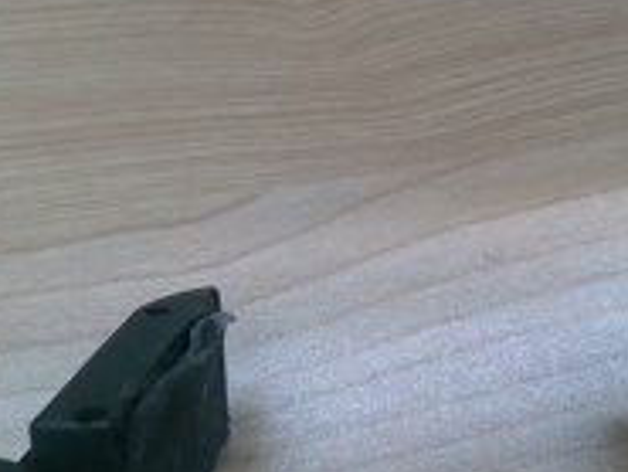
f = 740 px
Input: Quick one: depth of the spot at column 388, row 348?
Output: about 11.3 cm
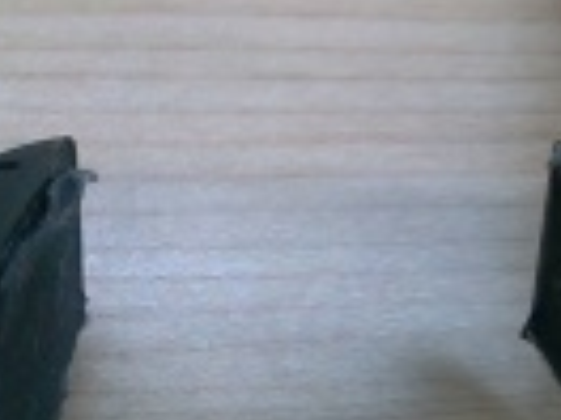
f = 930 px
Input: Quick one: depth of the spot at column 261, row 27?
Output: about 14.1 cm
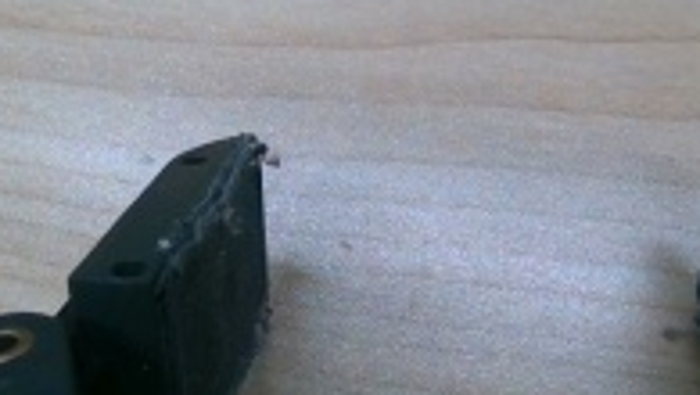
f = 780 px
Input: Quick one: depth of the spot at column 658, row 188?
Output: about 11.2 cm
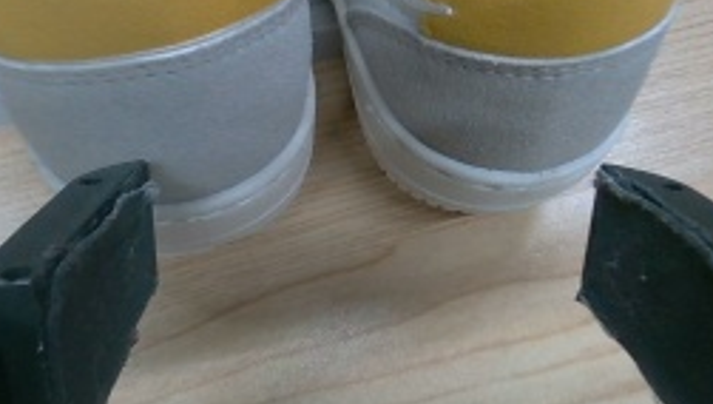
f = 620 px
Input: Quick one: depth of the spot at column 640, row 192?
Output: about 9.0 cm
